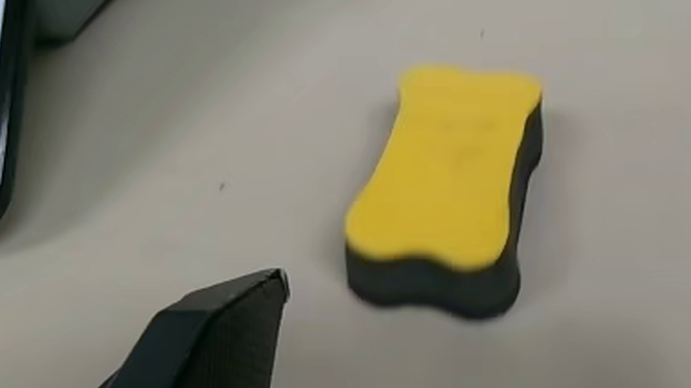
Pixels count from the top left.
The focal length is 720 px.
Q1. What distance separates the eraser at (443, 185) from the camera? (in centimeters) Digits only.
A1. 15.2

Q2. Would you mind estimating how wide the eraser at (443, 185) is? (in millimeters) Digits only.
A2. 33

